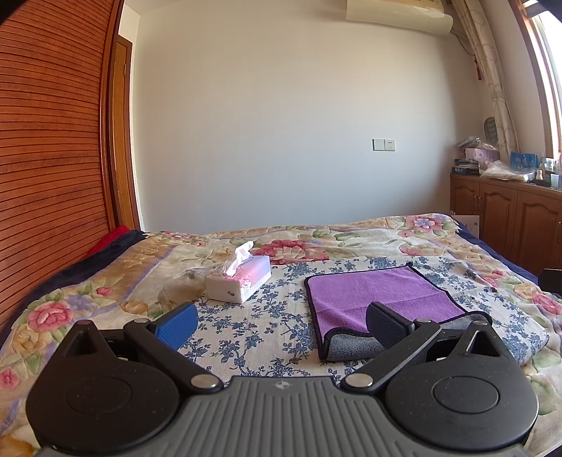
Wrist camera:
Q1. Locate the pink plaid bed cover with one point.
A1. I can't answer that: there isn't a pink plaid bed cover in the photo.

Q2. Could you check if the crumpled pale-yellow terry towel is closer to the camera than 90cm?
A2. I can't spot any crumpled pale-yellow terry towel.

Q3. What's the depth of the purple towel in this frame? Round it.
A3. That's 52cm.

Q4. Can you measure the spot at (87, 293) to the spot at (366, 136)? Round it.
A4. Around 183cm.

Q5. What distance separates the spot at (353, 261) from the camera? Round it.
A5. Around 70cm.

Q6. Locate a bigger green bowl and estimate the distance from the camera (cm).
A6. There isn't a bigger green bowl in this view.

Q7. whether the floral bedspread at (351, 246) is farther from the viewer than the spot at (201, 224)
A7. no

